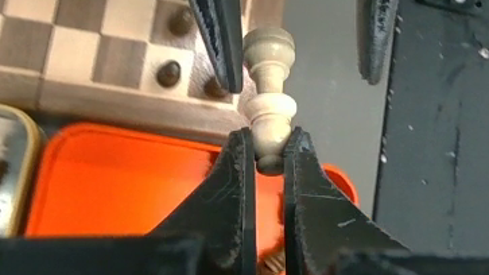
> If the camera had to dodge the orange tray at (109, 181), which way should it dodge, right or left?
right
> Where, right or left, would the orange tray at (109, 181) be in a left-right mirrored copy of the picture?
right
